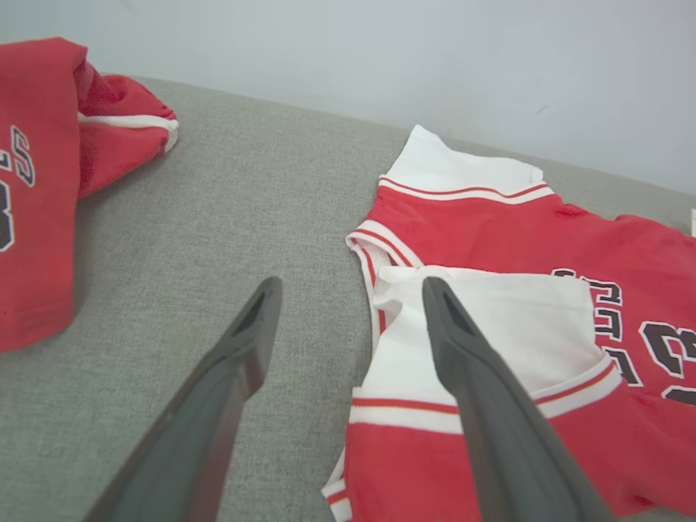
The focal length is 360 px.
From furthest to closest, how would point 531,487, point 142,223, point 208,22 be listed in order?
point 208,22 → point 142,223 → point 531,487

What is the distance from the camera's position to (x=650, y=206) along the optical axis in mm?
354

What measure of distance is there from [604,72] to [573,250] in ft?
1.169

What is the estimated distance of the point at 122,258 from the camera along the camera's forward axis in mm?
200

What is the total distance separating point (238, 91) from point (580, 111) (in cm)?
49.4

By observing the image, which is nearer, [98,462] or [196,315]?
[98,462]

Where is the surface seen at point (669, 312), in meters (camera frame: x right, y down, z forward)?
(0.227, 0.036, 0.245)

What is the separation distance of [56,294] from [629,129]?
70.0cm

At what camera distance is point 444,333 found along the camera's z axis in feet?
0.266

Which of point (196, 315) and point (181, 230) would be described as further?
point (181, 230)

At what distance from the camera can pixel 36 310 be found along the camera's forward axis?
5.91 inches

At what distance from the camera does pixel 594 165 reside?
576 millimetres

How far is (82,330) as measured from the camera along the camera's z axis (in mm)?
172

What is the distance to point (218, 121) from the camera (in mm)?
308

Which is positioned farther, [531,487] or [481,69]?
[481,69]

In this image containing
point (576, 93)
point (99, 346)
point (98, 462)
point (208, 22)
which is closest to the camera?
point (98, 462)

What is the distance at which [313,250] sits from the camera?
0.745 ft

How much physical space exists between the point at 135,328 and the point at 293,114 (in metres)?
0.252

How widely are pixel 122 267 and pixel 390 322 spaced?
5.95 inches

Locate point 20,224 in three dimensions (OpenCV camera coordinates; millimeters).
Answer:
(-139, -16, 147)

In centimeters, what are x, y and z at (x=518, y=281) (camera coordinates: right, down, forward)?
(9.4, 1.1, 19.6)

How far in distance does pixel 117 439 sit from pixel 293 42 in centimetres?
46.2

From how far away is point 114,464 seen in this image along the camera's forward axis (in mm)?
147
